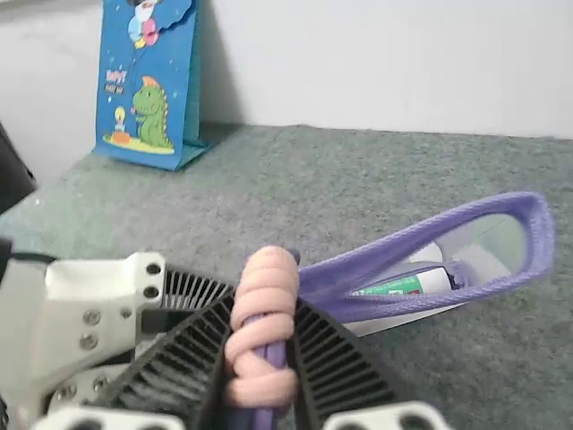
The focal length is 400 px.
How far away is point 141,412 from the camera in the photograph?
0.239 ft

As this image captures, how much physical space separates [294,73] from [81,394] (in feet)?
1.696

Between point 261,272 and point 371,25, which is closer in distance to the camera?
point 261,272

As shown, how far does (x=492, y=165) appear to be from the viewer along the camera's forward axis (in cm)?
45.2

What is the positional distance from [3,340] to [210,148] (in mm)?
539

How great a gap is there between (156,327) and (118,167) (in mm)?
568

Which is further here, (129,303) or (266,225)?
(266,225)

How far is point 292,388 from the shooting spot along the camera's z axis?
0.091m

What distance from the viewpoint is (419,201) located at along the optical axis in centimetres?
43.2

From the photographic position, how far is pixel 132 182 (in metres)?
0.609

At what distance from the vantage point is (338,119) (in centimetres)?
58.9

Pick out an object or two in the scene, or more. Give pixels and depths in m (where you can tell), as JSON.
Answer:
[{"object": "blue bag", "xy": [148, 80], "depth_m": 0.601}, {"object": "green tube", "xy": [400, 285]}]

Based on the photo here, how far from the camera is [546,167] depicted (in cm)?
42.8

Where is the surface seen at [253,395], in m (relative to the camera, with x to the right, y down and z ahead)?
(-0.009, 0.039, 0.089)

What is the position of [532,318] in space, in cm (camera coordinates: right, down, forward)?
(17.6, 7.6, 30.1)

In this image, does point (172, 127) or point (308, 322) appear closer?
point (308, 322)

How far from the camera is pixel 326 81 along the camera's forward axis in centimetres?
55.8

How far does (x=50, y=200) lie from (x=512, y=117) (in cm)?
65.7
